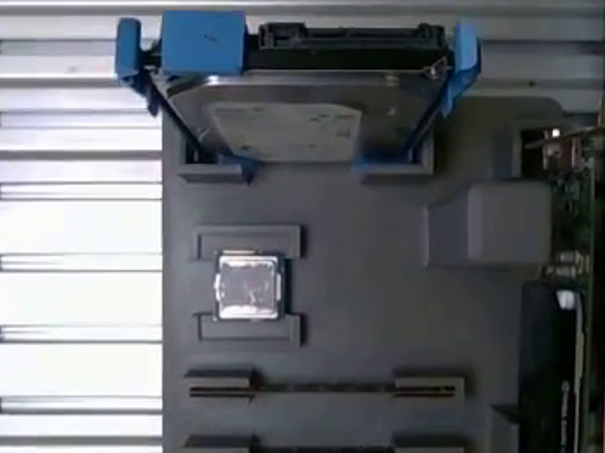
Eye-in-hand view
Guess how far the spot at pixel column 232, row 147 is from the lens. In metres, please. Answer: Maybe 0.328 m.
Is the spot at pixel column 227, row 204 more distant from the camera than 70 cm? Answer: no
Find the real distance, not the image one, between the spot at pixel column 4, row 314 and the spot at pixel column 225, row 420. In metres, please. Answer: That's roughly 0.135 m.
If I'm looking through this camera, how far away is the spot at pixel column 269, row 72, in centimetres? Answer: Somewhere near 22.6 cm.
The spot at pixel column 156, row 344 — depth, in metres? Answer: Around 0.374 m.
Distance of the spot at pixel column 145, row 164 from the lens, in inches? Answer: Roughly 15.0 in.
